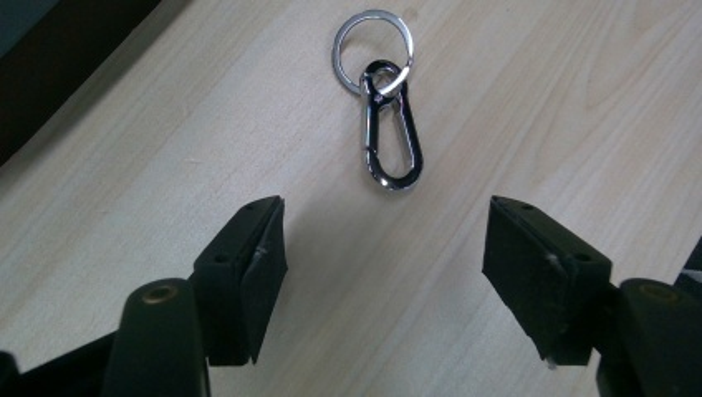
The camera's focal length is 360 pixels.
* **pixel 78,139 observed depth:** 0.122 m
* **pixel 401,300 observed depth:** 0.133 m
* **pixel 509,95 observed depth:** 0.144 m
